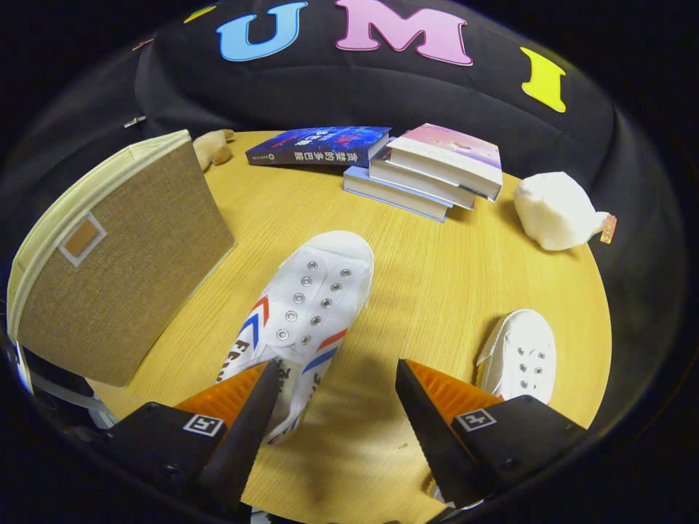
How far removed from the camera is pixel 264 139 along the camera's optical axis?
0.577 meters

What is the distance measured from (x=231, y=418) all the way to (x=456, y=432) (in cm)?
9.0

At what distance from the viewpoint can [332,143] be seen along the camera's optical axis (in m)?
0.371

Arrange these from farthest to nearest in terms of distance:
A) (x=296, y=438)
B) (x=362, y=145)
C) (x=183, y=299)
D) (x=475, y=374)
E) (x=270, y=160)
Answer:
(x=270, y=160) → (x=362, y=145) → (x=183, y=299) → (x=475, y=374) → (x=296, y=438)

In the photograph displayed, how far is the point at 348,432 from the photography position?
0.147m

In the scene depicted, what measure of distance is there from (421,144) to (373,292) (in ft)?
0.868

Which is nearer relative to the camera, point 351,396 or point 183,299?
point 351,396

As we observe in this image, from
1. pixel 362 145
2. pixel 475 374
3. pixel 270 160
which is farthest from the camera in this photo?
pixel 270 160

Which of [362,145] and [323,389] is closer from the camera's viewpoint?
[323,389]

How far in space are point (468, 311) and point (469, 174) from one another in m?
0.199

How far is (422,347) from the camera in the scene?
203 mm

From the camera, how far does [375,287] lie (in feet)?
0.824

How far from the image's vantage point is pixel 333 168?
0.437m

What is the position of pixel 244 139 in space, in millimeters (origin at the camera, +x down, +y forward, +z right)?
(-446, 603, -321)

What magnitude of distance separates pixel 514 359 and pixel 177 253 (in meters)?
0.339

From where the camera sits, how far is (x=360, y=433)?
0.147 meters

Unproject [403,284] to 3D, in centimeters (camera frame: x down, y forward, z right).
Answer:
(2.7, 25.4, 5.9)

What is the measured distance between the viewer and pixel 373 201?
14.15 inches

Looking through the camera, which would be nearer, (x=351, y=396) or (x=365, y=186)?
(x=351, y=396)

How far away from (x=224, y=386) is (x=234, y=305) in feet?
0.488

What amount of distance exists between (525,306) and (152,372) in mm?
441

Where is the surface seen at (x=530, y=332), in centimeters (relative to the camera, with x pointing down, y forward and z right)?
(7.3, 16.6, 17.0)

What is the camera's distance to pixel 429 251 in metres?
0.288
